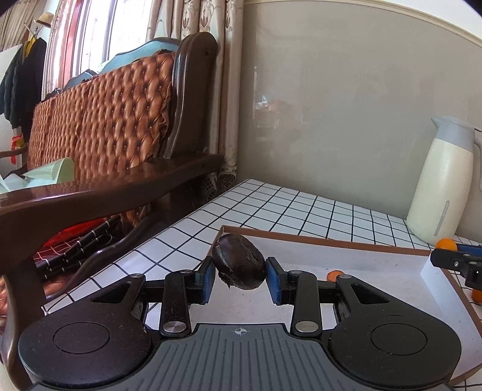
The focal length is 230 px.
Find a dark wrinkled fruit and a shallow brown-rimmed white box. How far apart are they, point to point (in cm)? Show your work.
Dark wrinkled fruit: pixel (238, 261), depth ≈ 13.0 cm
Shallow brown-rimmed white box: pixel (402, 272), depth ≈ 26.9 cm
Difference in the image plane ≈ 25.6 cm
Depth difference = 26.9 − 13.0 = 13.9 cm
Total distance = √(difference in the image plane² + depth difference²) = √(25.6² + 13.9²) = 29.1 cm
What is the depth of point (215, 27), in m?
0.466
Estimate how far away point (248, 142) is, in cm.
62.3
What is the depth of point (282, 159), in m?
0.596
